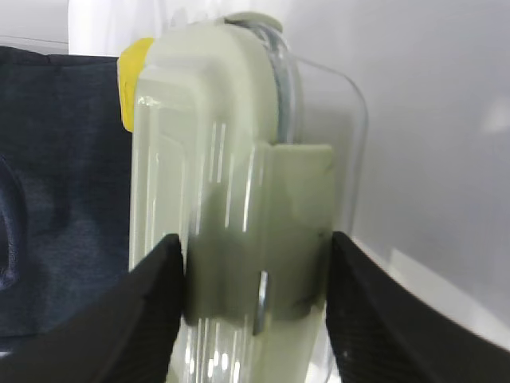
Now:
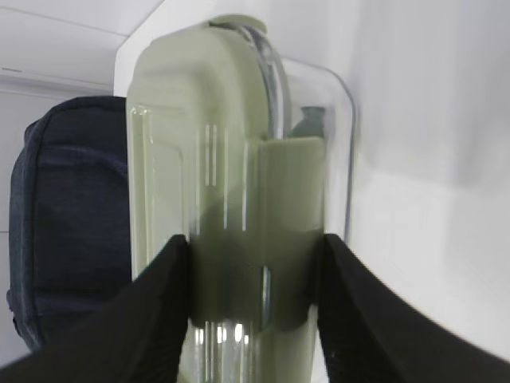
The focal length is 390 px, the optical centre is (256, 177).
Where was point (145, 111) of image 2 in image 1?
moved
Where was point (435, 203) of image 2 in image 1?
hidden
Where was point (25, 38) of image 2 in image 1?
out of view
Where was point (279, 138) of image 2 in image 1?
moved
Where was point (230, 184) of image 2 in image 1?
moved
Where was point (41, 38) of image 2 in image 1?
out of view
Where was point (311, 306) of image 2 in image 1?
on the gripper
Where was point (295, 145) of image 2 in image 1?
moved
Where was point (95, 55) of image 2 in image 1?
[44, 10]
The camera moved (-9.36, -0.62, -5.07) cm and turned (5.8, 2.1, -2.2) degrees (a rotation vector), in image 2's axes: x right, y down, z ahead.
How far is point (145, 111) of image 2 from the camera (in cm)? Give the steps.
In image 1: it moved, so can't triangulate
Depth by eye ≈ 14.8 cm
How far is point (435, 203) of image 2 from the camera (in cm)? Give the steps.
In image 1: hidden, so can't triangulate
Depth by eye ≈ 22.7 cm
